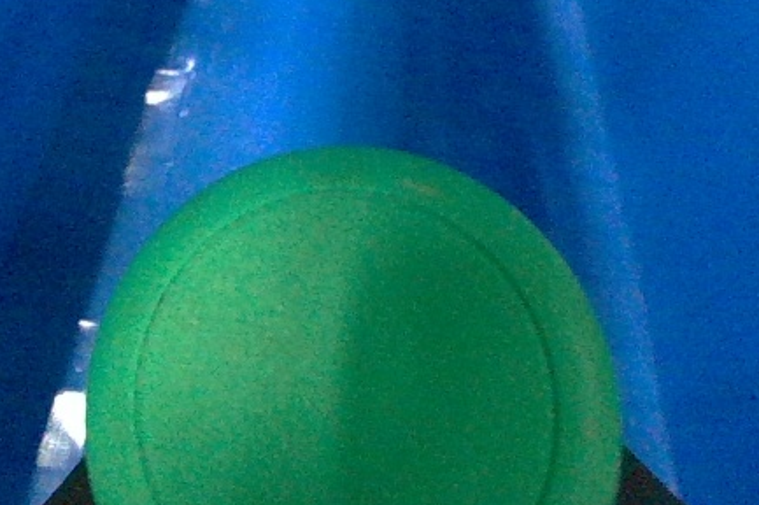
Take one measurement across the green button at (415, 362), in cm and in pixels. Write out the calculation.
True size ≈ 4.9 cm
Opposite edges: (92, 362), (612, 362)
Apparent size = 612 - 92 = 520 px
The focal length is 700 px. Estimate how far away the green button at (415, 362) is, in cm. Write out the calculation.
Depth = focal length · true size / apparent size = 700 · 4.9 / 520 = 6.6 cm
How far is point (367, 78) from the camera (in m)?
0.42
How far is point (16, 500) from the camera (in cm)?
26.1
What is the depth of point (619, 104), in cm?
40.5
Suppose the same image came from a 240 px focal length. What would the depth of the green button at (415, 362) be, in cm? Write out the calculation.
Depth = focal length · true size / apparent size = 240 · 4.9 / 520 = 2.3 cm
